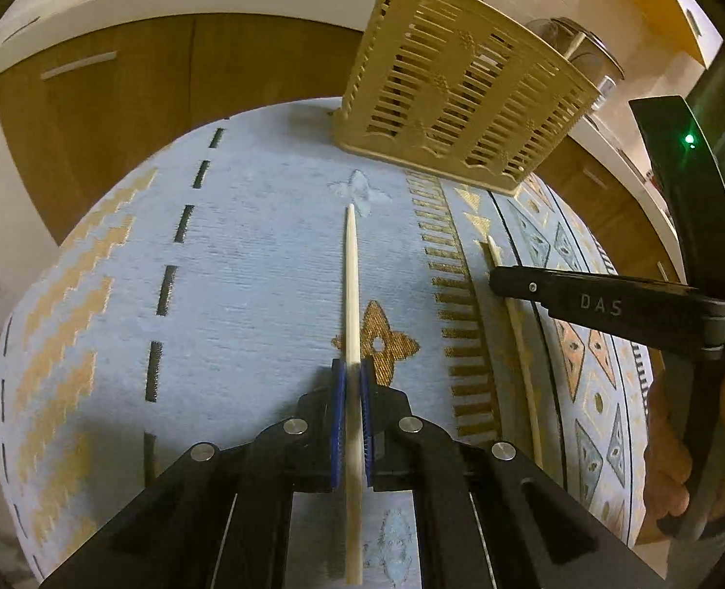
### Seen from the camera, which is farther off, the point at column 540, row 362 or the point at column 124, row 370?
The point at column 540, row 362 is farther.

### Depth of the blue patterned cloth @ column 257, row 263 from the viewer?
14.4 centimetres.

### Tell me how far into the scene the tan slotted basket @ column 457, row 94 sits, measured from the camera.
Estimated at 16.4 centimetres.

### Is the point at column 480, row 139 or is the point at column 307, row 311 the farther one from the camera?
Farther: the point at column 480, row 139

### closest to cam between the point at column 370, row 386 and the point at column 170, row 104?
The closer one is the point at column 370, row 386.

